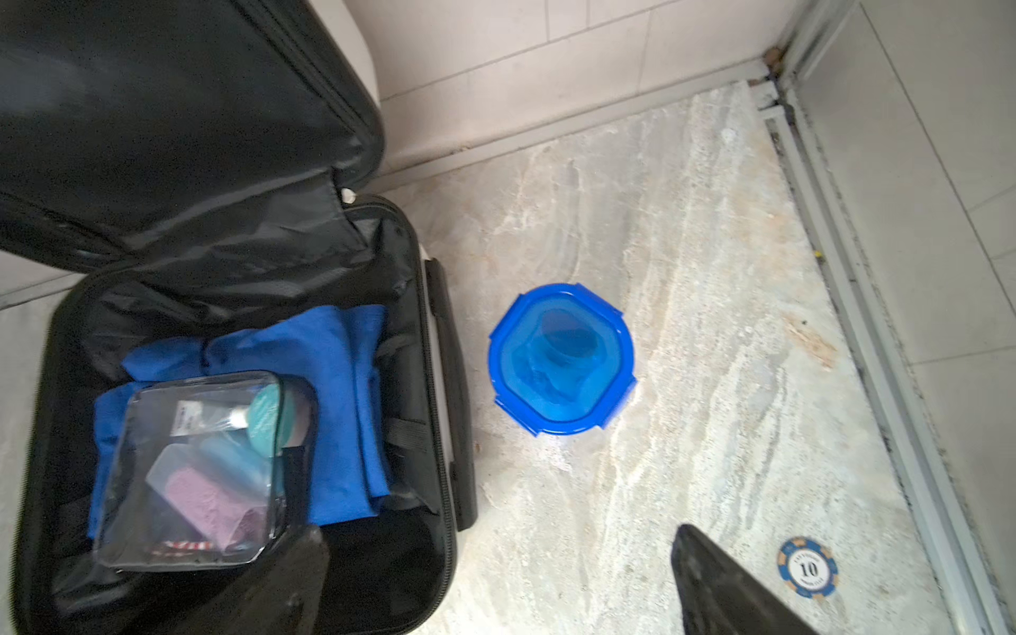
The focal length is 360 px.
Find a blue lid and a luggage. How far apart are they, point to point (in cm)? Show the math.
Blue lid: at (545, 400), depth ≈ 21.1 cm
Luggage: at (192, 120), depth ≈ 26.0 cm
Gap in the image plane ≈ 31.1 cm
Depth gap = 26.0 - 21.1 = 4.9 cm
Distance = sqrt(gap in the image plane^2 + depth gap^2) = sqrt(31.1^2 + 4.9^2) = 31.5 cm
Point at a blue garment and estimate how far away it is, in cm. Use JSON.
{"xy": [319, 347], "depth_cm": 32.7}
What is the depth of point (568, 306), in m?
0.23
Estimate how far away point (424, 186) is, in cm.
43.3
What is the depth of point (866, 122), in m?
0.33
